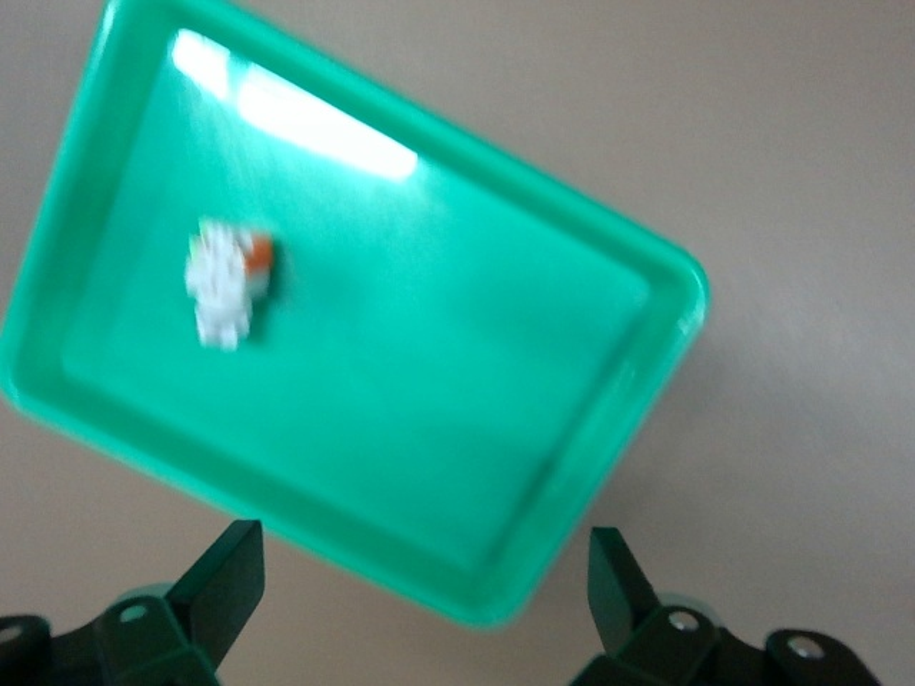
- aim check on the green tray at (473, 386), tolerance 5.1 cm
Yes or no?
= Yes.
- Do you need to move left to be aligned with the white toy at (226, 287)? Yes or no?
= Yes.
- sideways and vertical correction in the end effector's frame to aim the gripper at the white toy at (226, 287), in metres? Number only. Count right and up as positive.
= [-0.110, 0.083]
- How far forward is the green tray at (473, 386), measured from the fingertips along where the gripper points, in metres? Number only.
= 0.166
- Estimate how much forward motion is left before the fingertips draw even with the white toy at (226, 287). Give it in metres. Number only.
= 0.125
